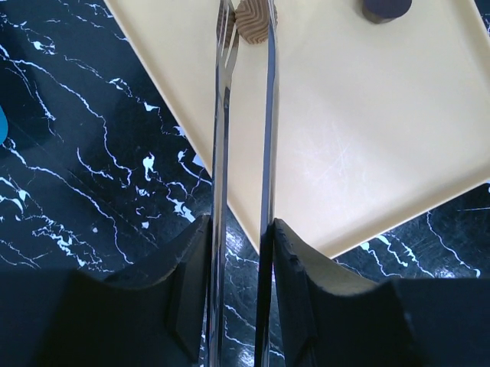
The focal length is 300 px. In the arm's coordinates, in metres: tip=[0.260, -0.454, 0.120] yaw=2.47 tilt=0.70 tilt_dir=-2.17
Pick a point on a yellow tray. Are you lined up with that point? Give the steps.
Yellow tray: at (385, 107)
Where the gripper would land if lowered straight down: (250, 189)
Gap right in the picture ≈ 0.103 m
Gap up in the picture ≈ 0.068 m
Picture right, in the arm's axes = (cos(yaw), sin(yaw)) = (cos(2.47), sin(2.47)) = (-0.783, 0.622)
Picture up, in the arm's axes = (-sin(yaw), cos(yaw)) = (-0.622, -0.783)
Move = gap right × picture right + gap up × picture up = 0.103 × (-0.783, 0.622) + 0.068 × (-0.622, -0.783) = (-0.123, 0.011) m
Target = tip + move = (0.260, -0.454) + (-0.123, 0.011) = (0.137, -0.443) m
Length of the move = √((-0.123)² + 0.011²) = 0.123 m
Lined up (within 0.02 m)? 0.123 ≥ 0.02, so no
